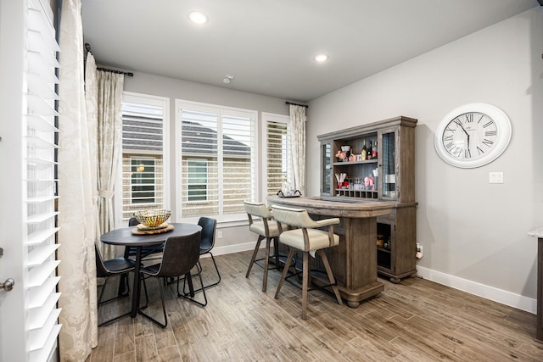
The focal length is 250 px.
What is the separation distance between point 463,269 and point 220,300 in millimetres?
2805

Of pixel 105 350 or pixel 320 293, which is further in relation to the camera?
pixel 320 293

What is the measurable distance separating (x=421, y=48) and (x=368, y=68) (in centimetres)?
70

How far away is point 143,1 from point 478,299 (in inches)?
177

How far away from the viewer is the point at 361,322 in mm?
2256

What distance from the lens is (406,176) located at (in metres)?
3.23

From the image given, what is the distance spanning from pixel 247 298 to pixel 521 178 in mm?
3051

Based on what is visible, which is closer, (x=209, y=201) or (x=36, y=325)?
(x=36, y=325)

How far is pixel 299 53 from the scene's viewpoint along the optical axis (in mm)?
3227

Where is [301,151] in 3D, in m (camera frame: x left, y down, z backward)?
(-0.62, -0.61, -5.14)

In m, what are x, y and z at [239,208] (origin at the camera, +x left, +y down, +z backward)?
(0.59, 0.50, -4.58)

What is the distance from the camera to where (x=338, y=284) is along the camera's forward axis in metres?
2.69

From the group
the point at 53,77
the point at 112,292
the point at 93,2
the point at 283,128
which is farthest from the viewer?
the point at 283,128

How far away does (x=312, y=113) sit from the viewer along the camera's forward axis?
17.1 ft

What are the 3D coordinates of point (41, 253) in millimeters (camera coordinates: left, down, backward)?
(1229, 389, -1329)

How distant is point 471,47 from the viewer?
9.25ft

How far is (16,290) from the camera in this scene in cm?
109

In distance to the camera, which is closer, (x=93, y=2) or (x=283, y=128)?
(x=93, y=2)

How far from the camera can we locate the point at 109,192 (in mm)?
3338

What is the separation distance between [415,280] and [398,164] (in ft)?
4.94

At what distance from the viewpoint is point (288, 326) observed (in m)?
2.20

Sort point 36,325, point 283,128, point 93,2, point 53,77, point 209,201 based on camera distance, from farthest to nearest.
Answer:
point 283,128 → point 209,201 → point 93,2 → point 53,77 → point 36,325

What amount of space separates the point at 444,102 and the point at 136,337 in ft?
13.4
